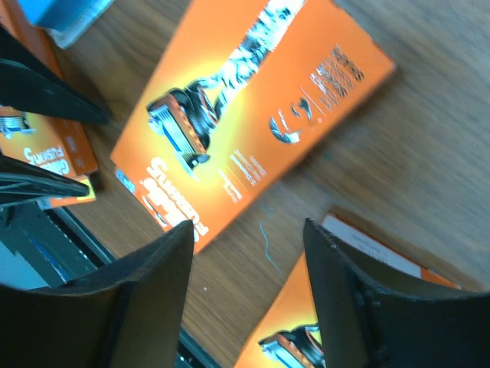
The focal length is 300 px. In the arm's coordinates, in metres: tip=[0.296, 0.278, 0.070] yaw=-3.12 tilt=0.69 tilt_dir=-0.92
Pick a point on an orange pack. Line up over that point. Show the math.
Orange pack: pixel (256, 77)
Going straight down, the gripper lands at: (287, 190)
Offset right in the image ~ -0.012 m
Offset up in the image ~ 0.069 m
Image right, in the arm's axes = (cos(yaw), sin(yaw)) = (cos(-3.12), sin(-3.12)) = (-1.000, -0.022)
Image up, in the arm's axes = (-sin(yaw), cos(yaw)) = (0.022, -1.000)
Move = offset right * image right + offset up * image up = -0.012 * (-1.000, -0.022) + 0.069 * (0.022, -1.000) = (0.014, -0.069) m
New position = tip + move = (0.296, 0.278) + (0.014, -0.069) = (0.310, 0.209) m
Length of the move = sqrt(0.014**2 + (-0.069)**2) = 0.070 m
Already lined up (within 0.02 m)? 0.070 >= 0.02, so no
